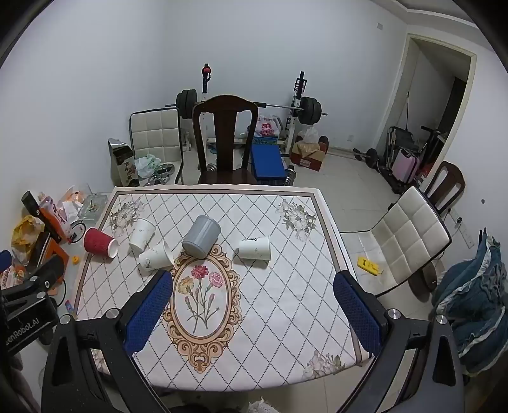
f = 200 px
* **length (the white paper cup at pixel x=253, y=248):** 9 cm
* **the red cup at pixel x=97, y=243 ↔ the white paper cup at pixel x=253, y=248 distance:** 48 cm
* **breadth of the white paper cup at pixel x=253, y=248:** 6 cm
